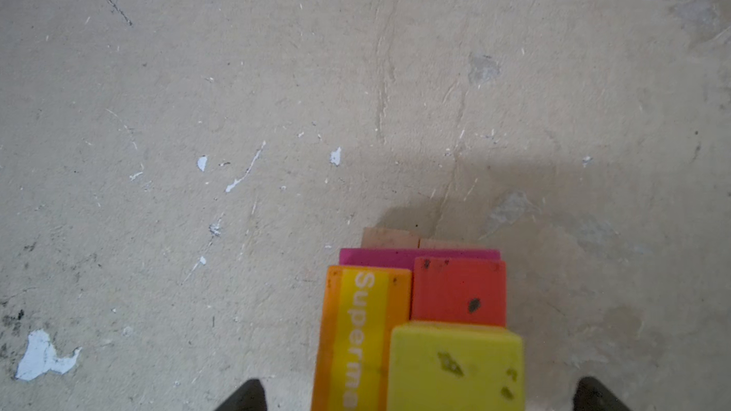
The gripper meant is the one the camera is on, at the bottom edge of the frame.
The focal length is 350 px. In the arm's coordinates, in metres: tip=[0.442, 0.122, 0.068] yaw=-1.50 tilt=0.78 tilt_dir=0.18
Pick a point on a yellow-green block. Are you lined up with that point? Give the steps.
Yellow-green block: at (454, 403)
Where the gripper would land if it went straight down: (414, 400)
Offset right in the picture ≈ 0.011 m
Offset up in the picture ≈ 0.003 m
Picture right, in the arm's axes = (cos(yaw), sin(yaw)) = (cos(-1.50), sin(-1.50)) = (0.071, -0.997)
Picture up, in the arm's axes = (-sin(yaw), cos(yaw)) = (0.997, 0.071)
Move = offset right × picture right + offset up × picture up = 0.011 × (0.071, -0.997) + 0.003 × (0.997, 0.071) = (0.004, -0.011) m
New position = tip + move = (0.442, 0.122) + (0.004, -0.011) = (0.446, 0.111) m
Length of the move = √(0.004² + (-0.011)²) = 0.012 m
Lined up (within 0.02 m)? 0.012 < 0.02, so yes
